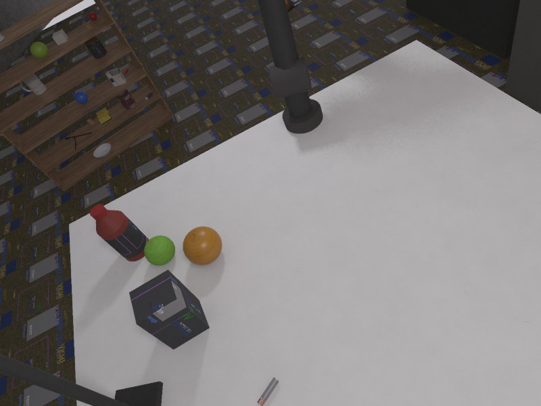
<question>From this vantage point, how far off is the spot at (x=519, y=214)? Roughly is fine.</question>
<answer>About 27 in from the camera.</answer>
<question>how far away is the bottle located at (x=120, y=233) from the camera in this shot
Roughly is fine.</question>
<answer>Its depth is about 32 in.</answer>
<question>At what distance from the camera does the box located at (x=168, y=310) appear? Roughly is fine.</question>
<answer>I'd say 25 in.</answer>
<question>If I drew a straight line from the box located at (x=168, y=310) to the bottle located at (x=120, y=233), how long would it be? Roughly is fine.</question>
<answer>About 10 in apart.</answer>
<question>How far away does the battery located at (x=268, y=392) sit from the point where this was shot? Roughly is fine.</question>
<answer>I'd say 24 in.</answer>
